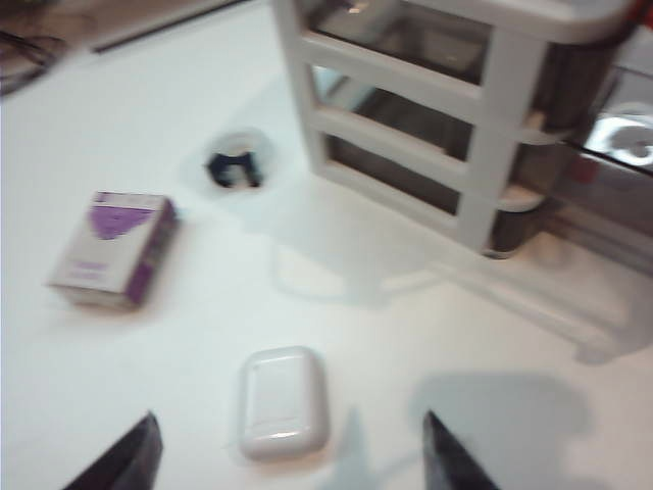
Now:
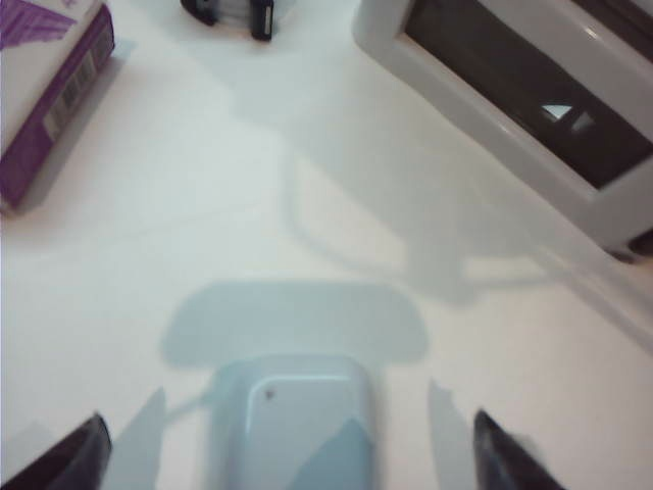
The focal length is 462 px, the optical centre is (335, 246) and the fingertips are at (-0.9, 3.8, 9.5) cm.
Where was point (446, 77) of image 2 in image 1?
[358, 176]
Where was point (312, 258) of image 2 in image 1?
[291, 300]
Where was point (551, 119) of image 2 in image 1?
[416, 184]
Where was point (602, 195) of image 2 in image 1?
[459, 219]
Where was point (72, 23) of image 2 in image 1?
[153, 212]
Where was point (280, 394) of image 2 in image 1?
[261, 368]
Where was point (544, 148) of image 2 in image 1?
[421, 202]
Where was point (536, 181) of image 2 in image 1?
[426, 221]
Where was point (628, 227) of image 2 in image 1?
[478, 236]
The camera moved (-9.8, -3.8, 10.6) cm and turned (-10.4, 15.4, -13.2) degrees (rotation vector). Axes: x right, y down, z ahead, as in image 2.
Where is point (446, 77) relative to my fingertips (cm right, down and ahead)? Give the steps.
In image 1: (358, 176)
Lens distortion: small
Without the rotation = (358, 176) rotated by (10.4, -15.4, 13.2) degrees = (258, 78)
Parallax in x = 258 - 446 = -188 px
Pixels from centre = 258 - 335 = -77 px
Depth = (focal length * move right - pixels from centre * move ahead) / parallax = (462 * (-9.8) - (-77) * 10.6) / (-188) = (-4527.6 - (-816.2)) / (-188) = -3711.4 / (-188) = 19.7 cm
Right of the camera = (x - centre x) * depth / focal length = (446 - 335) * 19.7 / 462 = 4.7 cm
Down from the camera = (y - centre y) * depth / focal length = (77 - 246) * 19.7 / 462 = -7.2 cm
Offset = (right, down, depth) - fingertips = (4.7, -7.2, 19.7) - (-0.9, 3.8, 9.5) = (5.6, -11.0, 10.2) cm
Between the fingers? no
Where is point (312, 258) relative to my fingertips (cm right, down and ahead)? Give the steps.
In image 1: (291, 300)
Lens distortion: small
Without the rotation = (291, 300) rotated by (10.4, -15.4, 13.2) degrees = (158, 190)
Parallax in x = 158 - 312 = -154 px
Pixels from centre = 158 - 335 = -177 px
Depth = (focal length * move right - pixels from centre * move ahead) / parallax = (462 * (-9.8) - (-177) * 10.6) / (-154) = (-4527.6 - (-1876.2)) / (-154) = -2651.4 / (-154) = 17.2 cm
Right of the camera = (x - centre x) * depth / focal length = (312 - 335) * 17.2 / 462 = -0.9 cm
Down from the camera = (y - centre y) * depth / focal length = (258 - 246) * 17.2 / 462 = 0.4 cm
Offset = (right, down, depth) - fingertips = (-0.9, 0.4, 17.2) - (-0.9, 3.8, 9.5) = (0.0, -3.4, 7.7) cm
Between the fingers? no
